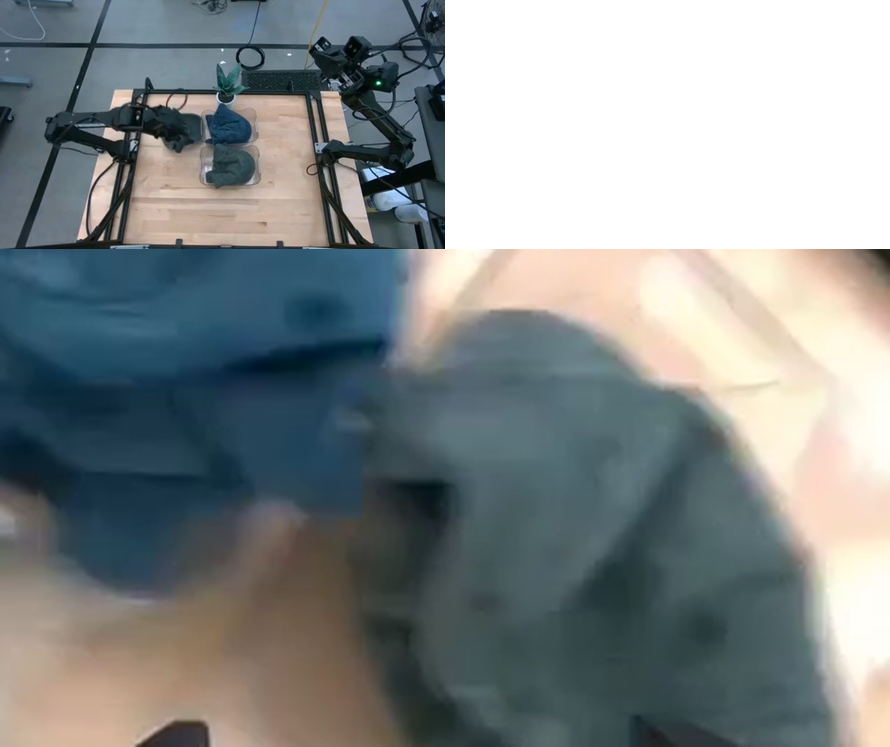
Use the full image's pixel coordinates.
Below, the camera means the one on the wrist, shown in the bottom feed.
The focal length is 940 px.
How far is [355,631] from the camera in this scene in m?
0.36

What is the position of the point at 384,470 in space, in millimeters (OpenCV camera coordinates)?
(-17, -7, 250)

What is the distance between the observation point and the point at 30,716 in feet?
0.95

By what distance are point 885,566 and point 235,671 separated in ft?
1.28

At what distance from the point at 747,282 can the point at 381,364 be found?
407mm

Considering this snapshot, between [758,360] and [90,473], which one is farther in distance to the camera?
[758,360]

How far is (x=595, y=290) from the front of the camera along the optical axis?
0.51 metres

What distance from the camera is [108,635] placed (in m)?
0.31

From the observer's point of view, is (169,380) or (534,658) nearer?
(169,380)

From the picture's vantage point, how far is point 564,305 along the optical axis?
49.1 cm

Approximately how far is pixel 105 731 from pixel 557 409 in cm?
18.0

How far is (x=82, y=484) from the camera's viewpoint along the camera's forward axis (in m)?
0.27

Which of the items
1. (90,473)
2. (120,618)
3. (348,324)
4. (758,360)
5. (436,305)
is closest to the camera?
(348,324)

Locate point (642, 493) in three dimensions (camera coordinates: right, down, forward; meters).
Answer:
(0.054, -0.001, 0.272)

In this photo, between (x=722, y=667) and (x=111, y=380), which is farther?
(x=722, y=667)

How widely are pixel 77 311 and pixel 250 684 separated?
160mm

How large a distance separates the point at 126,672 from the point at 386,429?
136 millimetres

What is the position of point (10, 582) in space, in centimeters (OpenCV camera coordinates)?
(-14.7, 2.8, 30.0)

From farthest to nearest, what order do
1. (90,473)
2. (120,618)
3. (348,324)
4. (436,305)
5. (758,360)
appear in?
(758,360)
(436,305)
(120,618)
(90,473)
(348,324)

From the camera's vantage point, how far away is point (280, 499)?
0.825 feet

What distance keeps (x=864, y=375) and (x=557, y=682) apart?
0.41m

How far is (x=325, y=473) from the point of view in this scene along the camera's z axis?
245 millimetres

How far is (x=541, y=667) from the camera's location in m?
0.28
